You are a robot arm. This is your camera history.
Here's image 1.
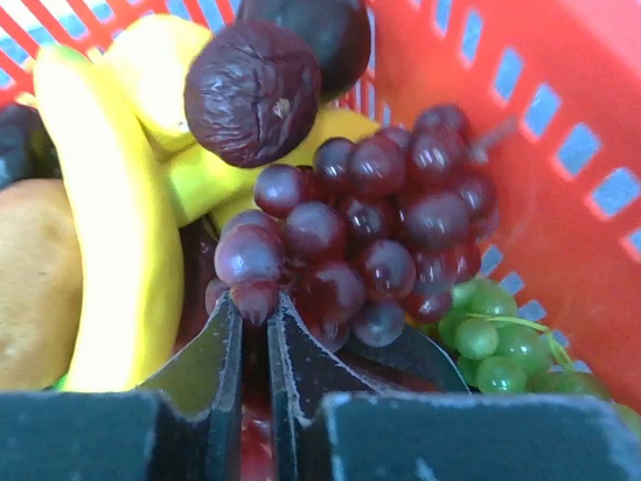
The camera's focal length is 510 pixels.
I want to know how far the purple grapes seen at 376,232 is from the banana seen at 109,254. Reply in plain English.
94 mm or so.

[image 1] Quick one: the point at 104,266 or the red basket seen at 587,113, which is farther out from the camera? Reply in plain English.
I'd go with the point at 104,266.

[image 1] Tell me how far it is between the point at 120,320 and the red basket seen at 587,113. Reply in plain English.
That's roughly 155 mm.

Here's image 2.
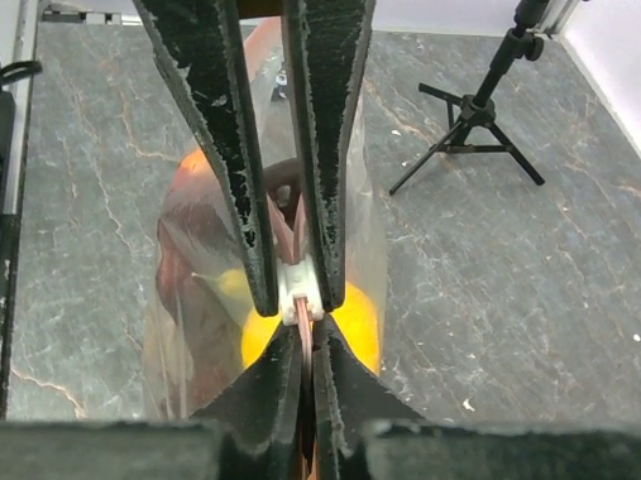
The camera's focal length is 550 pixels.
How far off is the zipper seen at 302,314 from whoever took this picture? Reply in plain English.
Around 124 mm.

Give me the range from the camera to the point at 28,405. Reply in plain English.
Roughly 383 mm from the viewpoint.

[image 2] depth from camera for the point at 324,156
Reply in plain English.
It's 107 mm away.

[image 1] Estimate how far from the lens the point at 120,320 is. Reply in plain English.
I'd say 170 mm.

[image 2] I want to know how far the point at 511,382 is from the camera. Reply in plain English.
Depth: 470 mm.

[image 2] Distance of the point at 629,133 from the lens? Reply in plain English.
Roughly 716 mm from the viewpoint.

